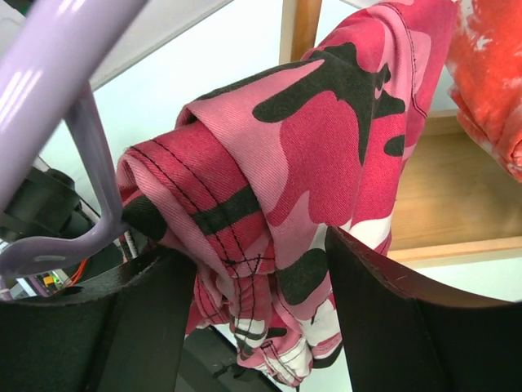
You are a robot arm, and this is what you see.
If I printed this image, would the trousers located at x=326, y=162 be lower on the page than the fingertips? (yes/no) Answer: no
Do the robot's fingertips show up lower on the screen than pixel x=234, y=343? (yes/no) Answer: no
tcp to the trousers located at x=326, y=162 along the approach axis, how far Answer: ~1.6 centimeters
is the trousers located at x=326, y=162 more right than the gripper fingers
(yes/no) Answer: yes
